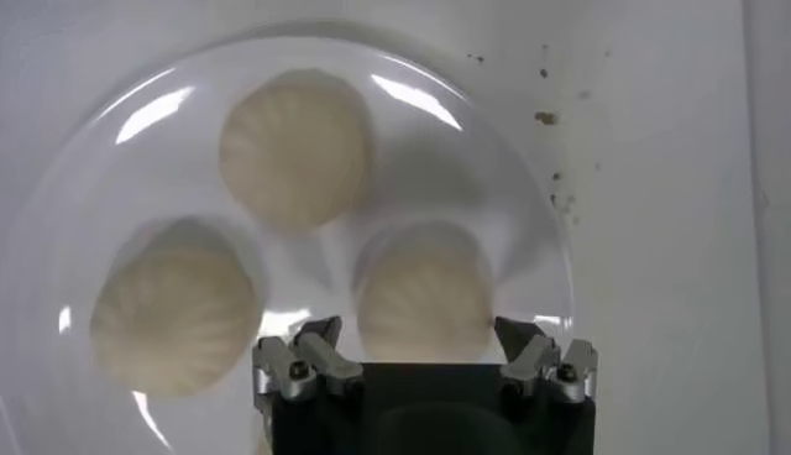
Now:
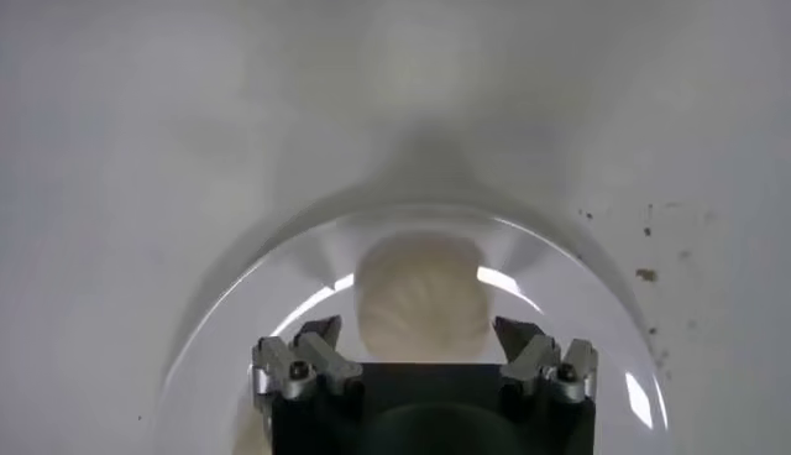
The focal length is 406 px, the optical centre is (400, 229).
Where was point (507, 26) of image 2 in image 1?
out of view
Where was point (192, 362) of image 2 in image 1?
[46, 228]
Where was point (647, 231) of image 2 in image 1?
[543, 73]
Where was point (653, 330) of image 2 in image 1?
[557, 176]
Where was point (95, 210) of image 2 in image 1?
out of view
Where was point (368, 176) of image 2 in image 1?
[236, 29]
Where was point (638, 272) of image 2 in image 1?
[537, 116]
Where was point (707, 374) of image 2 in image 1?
[617, 218]
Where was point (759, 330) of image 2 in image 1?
[666, 170]
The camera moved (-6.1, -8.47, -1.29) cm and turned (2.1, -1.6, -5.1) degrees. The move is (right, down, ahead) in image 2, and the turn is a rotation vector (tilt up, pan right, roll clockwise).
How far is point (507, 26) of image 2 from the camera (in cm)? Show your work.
In image 1: out of view, so can't triangulate
Depth ≈ 26.9 cm
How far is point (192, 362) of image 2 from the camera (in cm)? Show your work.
In image 1: (46, 228)
Lens distortion: small
With the camera's turn undone = (46, 228) rotated by (-2.1, 1.6, 5.1) degrees = (67, 212)
Shift in y = 212 - 362 = -150 px
Pixels from centre = 212 - 229 = -17 px
Depth = (focal length * move down - pixels from centre * move ahead) / shift = (406 * (-8.47) - (-17) * (-1.29)) / (-150) = (-3438.82 - 21.93) / (-150) = -3460.75 / (-150) = 23.1 cm
